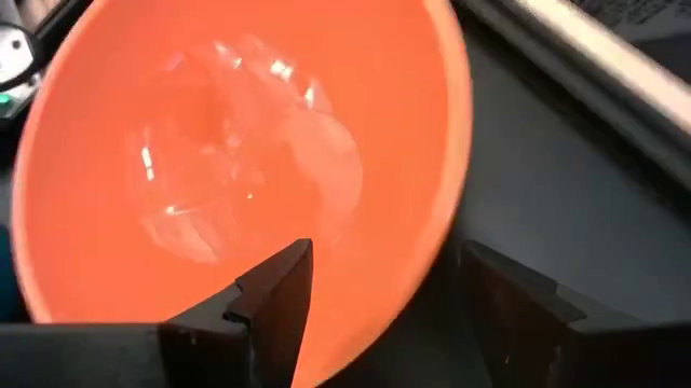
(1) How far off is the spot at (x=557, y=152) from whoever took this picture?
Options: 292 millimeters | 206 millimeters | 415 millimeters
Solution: 206 millimeters
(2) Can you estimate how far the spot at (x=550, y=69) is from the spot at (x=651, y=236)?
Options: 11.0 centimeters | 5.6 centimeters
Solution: 11.0 centimeters
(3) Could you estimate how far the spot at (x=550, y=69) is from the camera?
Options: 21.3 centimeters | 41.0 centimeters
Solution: 21.3 centimeters
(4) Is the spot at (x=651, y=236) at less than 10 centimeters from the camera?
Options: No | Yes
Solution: No
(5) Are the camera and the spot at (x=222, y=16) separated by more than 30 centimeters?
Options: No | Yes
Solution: No
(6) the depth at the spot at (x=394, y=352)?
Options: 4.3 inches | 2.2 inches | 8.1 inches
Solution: 8.1 inches
